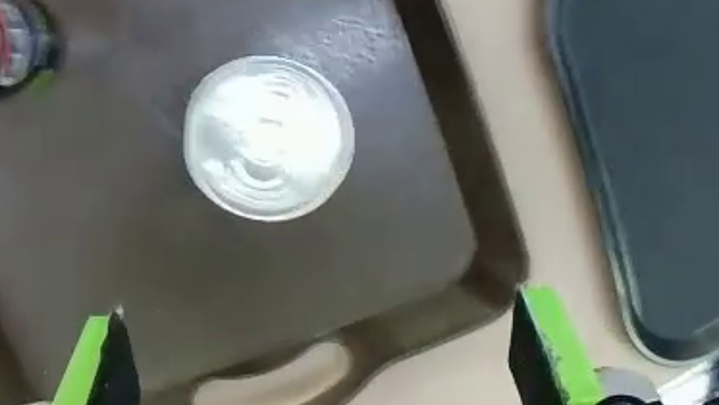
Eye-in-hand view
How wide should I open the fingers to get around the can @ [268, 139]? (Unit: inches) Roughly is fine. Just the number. 2
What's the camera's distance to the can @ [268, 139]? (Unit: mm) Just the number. 216
